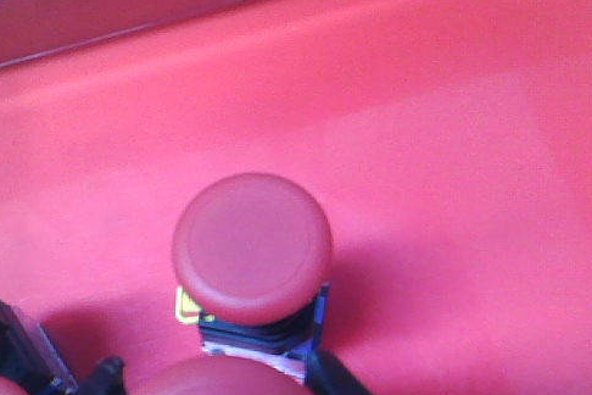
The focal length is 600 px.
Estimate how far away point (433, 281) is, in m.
0.210
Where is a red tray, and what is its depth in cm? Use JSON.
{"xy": [428, 93], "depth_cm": 24.1}
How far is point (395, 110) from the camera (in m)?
0.240
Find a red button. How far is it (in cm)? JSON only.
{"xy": [252, 244], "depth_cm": 14.2}
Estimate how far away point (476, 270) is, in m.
0.209
